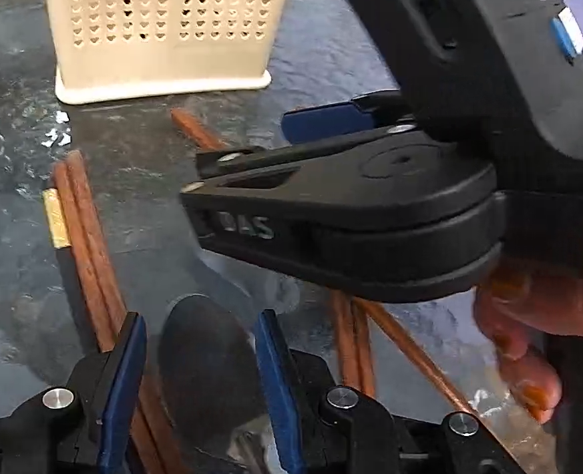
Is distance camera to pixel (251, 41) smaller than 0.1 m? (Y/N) N
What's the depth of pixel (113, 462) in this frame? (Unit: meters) 0.066
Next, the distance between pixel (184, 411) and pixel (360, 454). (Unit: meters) 0.077
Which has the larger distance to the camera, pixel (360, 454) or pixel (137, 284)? pixel (137, 284)
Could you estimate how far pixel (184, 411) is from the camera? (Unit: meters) 0.125
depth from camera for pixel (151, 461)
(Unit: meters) 0.109
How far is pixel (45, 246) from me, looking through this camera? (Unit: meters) 0.146
